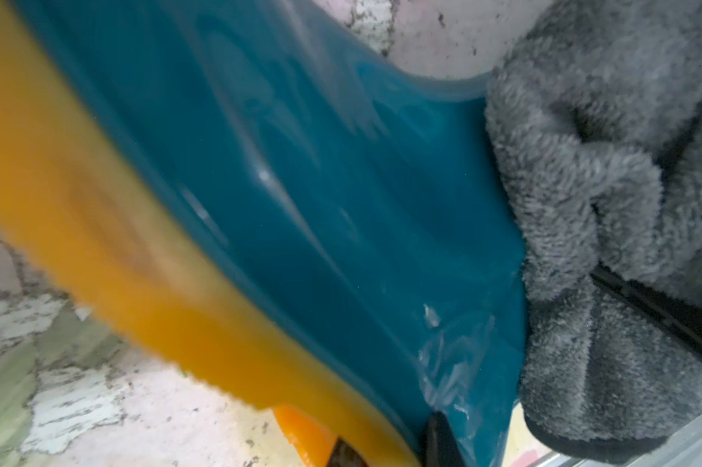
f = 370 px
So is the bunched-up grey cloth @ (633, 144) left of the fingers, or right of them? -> right
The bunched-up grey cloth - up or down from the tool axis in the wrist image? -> up
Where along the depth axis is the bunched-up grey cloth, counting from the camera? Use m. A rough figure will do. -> 0.11
